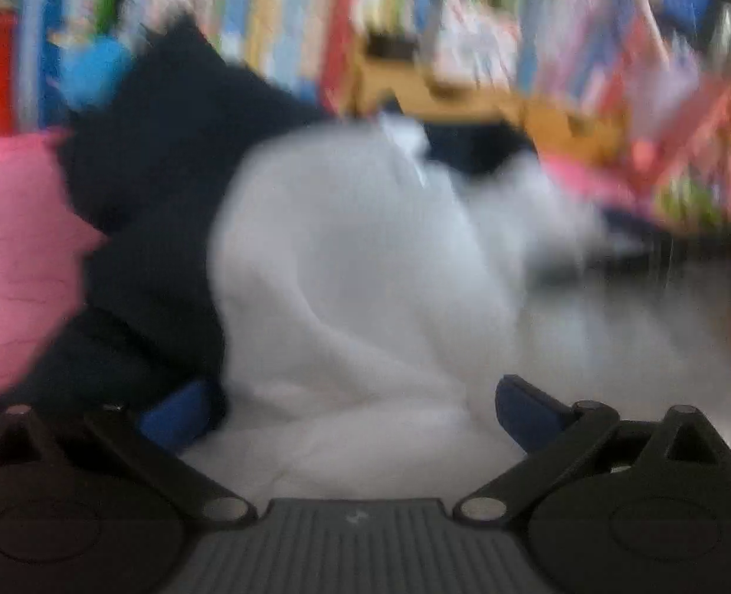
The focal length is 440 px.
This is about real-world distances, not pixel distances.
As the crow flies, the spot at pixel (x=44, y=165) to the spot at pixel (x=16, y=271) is 18 cm.
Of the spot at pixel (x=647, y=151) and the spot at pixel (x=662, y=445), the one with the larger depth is the spot at pixel (x=647, y=151).
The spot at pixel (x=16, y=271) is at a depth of 20 cm.
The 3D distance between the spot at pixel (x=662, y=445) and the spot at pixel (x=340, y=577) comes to 6 cm.
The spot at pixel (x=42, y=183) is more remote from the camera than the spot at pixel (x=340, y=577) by 24 cm.
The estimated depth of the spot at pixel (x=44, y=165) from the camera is 32 cm.
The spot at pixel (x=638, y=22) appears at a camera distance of 48 cm.
